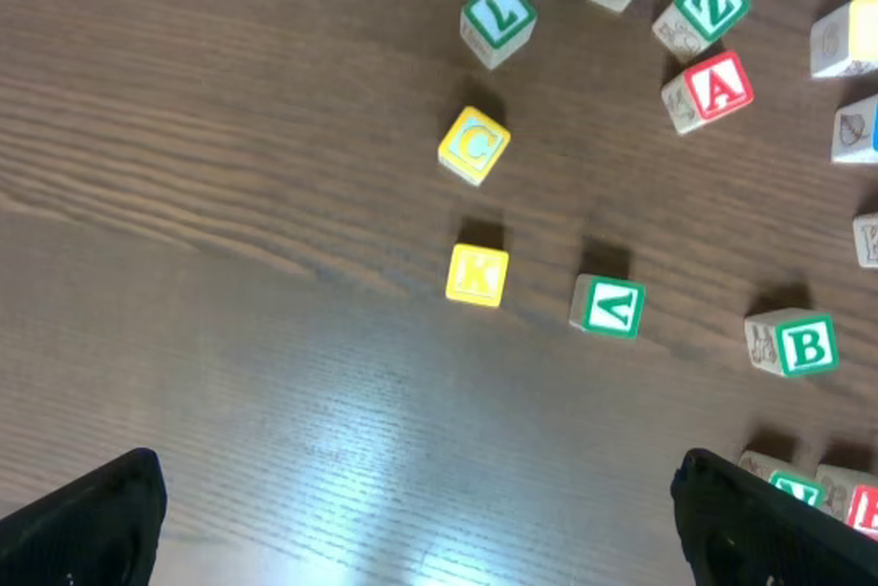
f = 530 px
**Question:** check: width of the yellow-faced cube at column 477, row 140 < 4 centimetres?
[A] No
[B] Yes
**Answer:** B

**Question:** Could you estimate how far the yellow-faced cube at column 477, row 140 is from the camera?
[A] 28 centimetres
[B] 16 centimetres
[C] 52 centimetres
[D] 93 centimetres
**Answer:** A

